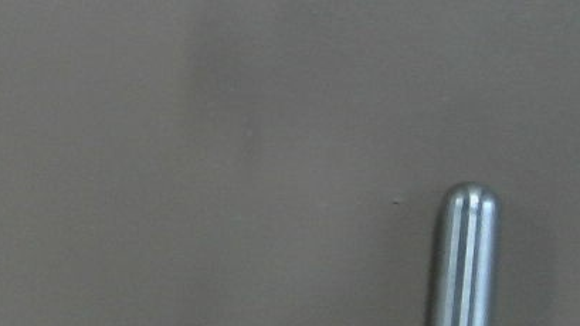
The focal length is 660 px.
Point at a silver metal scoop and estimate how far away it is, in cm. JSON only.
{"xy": [461, 309], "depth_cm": 26.3}
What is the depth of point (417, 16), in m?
0.298
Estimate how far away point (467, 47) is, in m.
0.292
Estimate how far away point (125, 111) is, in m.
0.322
